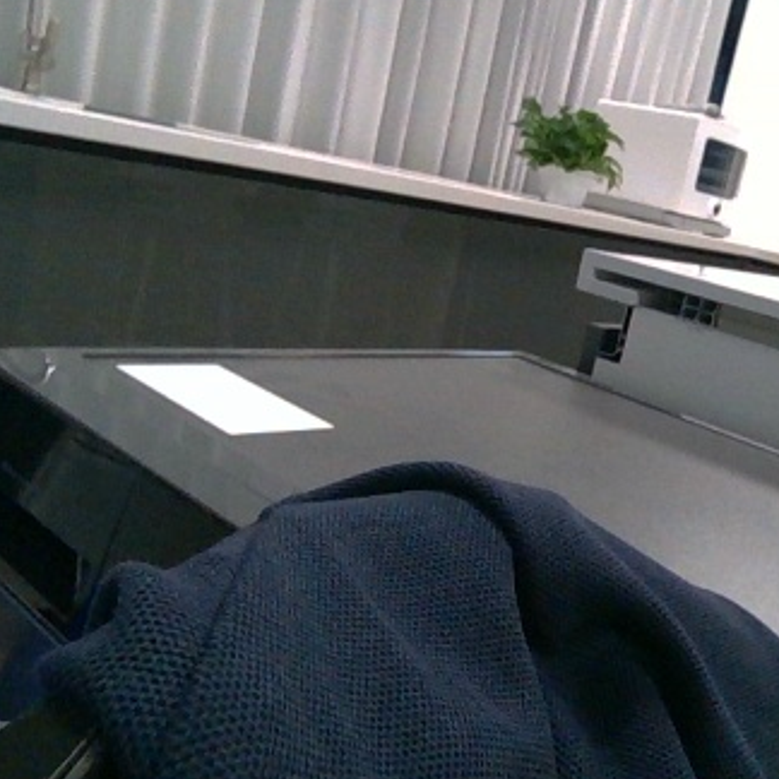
Query: Looking at the image, how far left or right of the fingertips is the clothes seen at (460, 717)? Use mm. Number only. Count right as positive.
Result: -15
Query: distance from camera to the clothes seen at (460, 717)? Use mm. Number only.
Result: 92
Query: For the clothes seen at (460, 717), give the up-or-down offset from the gripper's boresight in the wrist image. Use mm. Number only. Use signs: + is up.
Result: -6
